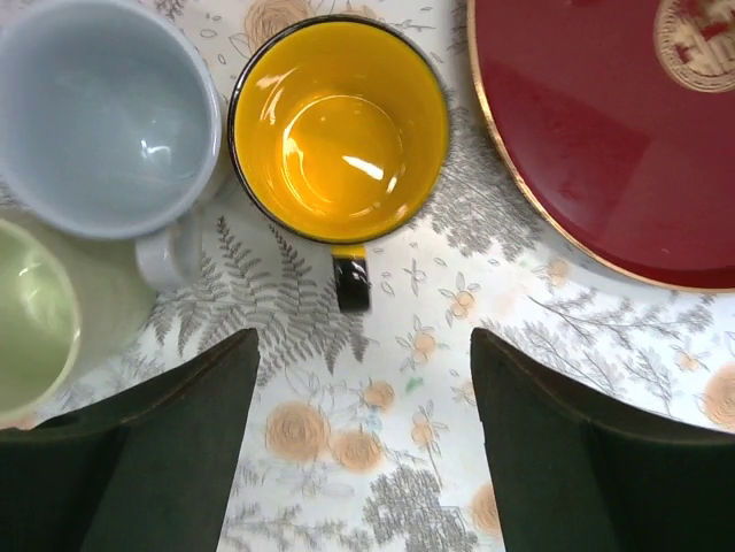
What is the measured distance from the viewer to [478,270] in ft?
0.904

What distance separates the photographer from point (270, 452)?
0.941 ft

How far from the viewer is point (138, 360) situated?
0.274 meters

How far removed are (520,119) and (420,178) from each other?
0.098 metres

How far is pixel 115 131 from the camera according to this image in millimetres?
204

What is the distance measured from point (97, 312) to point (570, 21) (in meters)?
0.287

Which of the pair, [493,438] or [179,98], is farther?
[179,98]

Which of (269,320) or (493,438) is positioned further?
(269,320)

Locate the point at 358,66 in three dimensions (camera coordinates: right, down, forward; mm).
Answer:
(-4, -96, 200)

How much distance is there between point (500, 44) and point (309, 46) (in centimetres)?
12.5

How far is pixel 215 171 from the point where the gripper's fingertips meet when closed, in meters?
0.093

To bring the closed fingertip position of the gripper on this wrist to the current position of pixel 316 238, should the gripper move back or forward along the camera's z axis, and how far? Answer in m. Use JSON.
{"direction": "forward", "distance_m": 0.032}

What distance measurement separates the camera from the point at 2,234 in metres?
0.218

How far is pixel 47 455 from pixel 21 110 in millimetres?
172

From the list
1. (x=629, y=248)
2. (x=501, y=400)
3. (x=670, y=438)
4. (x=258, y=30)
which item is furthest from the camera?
(x=629, y=248)

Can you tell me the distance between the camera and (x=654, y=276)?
0.260 m

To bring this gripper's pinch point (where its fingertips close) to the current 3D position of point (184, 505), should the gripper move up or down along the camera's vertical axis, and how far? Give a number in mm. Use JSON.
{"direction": "down", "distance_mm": 26}

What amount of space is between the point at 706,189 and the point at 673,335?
0.093m

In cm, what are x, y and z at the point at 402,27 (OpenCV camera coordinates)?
(1.9, -14.3, 25.3)

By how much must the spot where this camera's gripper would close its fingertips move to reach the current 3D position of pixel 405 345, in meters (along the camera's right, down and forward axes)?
(0.025, 0.021, 0.131)

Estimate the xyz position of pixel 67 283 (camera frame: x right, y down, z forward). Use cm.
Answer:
(-11.9, 0.1, 17.7)

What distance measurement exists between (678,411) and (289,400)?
0.835ft

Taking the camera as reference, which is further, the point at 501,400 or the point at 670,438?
the point at 501,400

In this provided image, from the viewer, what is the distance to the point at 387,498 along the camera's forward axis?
0.296 metres

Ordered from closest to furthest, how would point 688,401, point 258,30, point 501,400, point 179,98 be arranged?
1. point 501,400
2. point 179,98
3. point 258,30
4. point 688,401

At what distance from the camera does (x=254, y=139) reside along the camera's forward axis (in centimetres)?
18.6

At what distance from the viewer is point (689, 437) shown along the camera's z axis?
0.201ft
